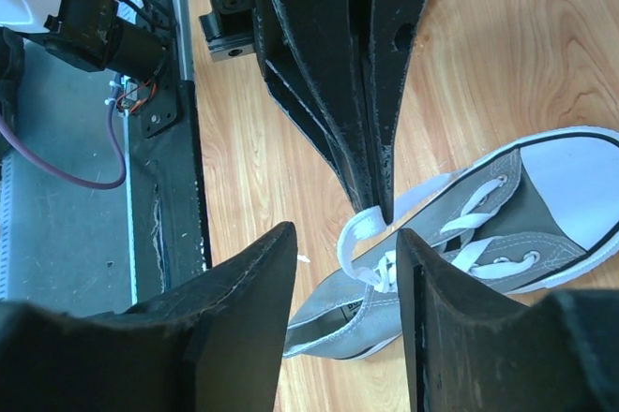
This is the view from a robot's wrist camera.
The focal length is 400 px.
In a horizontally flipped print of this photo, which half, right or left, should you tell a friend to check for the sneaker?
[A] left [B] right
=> A
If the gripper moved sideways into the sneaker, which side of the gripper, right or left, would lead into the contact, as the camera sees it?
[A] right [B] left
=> A
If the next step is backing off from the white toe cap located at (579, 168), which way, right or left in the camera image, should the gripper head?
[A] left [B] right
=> A
